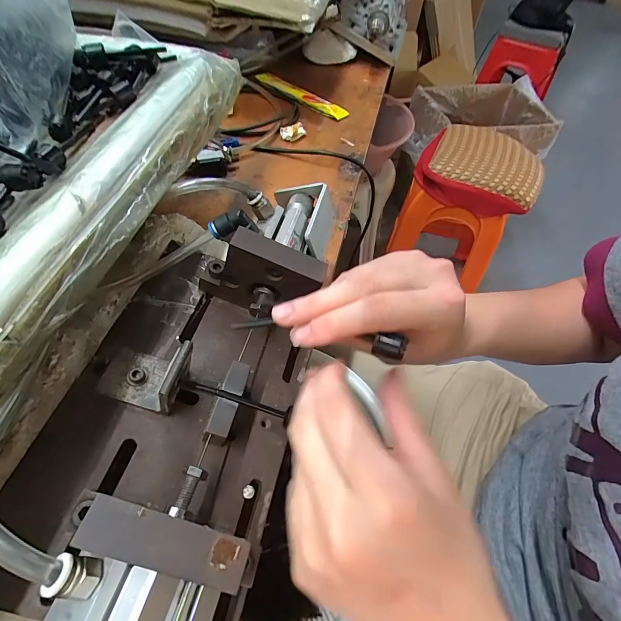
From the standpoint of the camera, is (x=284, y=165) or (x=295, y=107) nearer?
(x=284, y=165)

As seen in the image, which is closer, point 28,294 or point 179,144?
point 28,294

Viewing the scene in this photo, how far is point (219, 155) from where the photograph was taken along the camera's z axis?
0.455 meters

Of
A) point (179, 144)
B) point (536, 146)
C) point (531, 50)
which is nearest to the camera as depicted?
point (179, 144)

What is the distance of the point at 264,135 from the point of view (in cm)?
52.9

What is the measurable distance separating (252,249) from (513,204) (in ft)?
2.894

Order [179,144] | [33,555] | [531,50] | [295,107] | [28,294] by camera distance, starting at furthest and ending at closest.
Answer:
[531,50]
[295,107]
[179,144]
[28,294]
[33,555]

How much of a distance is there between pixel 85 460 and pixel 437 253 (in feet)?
5.523

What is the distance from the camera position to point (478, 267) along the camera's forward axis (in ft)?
3.607

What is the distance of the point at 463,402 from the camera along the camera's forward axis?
41.7 centimetres

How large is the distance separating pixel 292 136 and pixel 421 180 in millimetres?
534

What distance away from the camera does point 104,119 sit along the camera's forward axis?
0.270 metres

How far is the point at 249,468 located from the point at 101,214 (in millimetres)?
186

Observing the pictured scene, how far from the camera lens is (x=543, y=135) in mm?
1172

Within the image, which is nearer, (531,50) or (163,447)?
(163,447)

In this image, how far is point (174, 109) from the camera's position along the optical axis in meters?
0.270

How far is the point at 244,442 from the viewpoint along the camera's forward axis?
0.794 ft

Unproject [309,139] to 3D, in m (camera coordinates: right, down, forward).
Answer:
(-0.001, -0.266, 0.535)

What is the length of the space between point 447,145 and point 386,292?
0.941m

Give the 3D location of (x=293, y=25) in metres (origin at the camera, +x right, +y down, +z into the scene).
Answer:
(-0.025, -0.421, 0.508)

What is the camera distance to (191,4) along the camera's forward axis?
53.1cm

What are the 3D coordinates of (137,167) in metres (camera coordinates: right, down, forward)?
(-0.114, -0.094, 0.228)

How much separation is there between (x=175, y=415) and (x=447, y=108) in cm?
165.2
